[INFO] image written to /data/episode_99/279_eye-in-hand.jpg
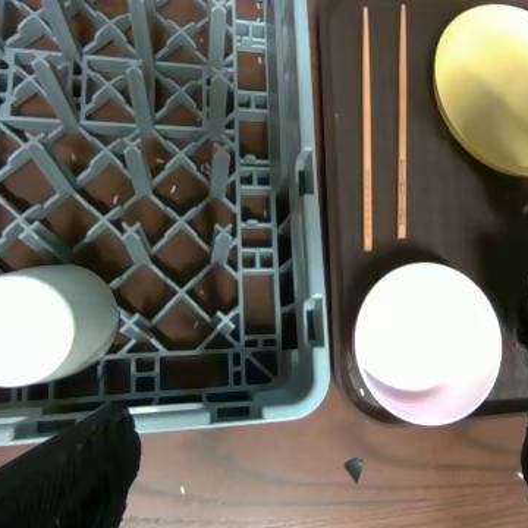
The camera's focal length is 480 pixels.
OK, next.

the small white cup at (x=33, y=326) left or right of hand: left
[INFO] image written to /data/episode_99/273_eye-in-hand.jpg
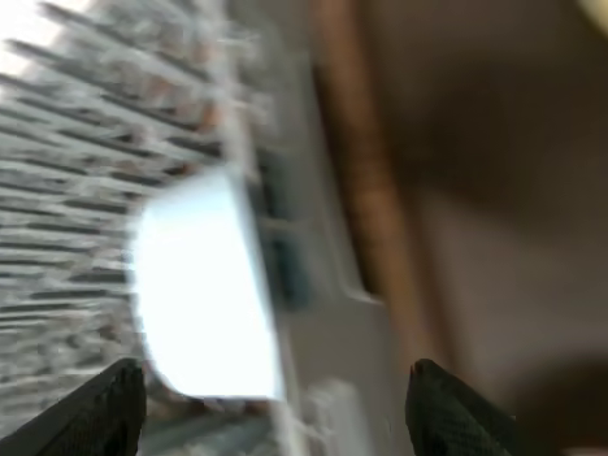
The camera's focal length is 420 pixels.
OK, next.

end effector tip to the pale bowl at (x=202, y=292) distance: 7 centimeters
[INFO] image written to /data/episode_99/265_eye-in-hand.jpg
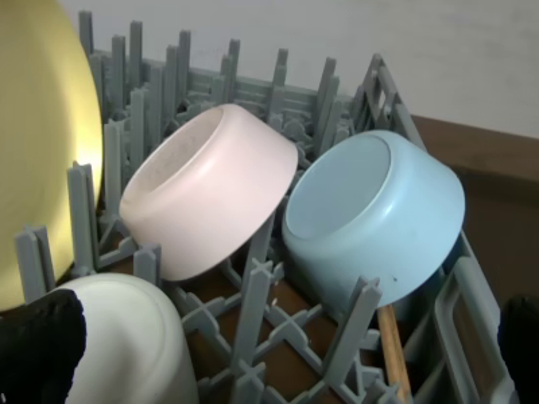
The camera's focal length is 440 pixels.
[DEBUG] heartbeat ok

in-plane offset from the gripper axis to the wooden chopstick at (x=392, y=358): 6 centimeters to the right / 14 centimeters down
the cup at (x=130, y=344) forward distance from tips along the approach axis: 3 centimeters
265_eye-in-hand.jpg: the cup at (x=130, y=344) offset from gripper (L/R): 5 centimeters to the left
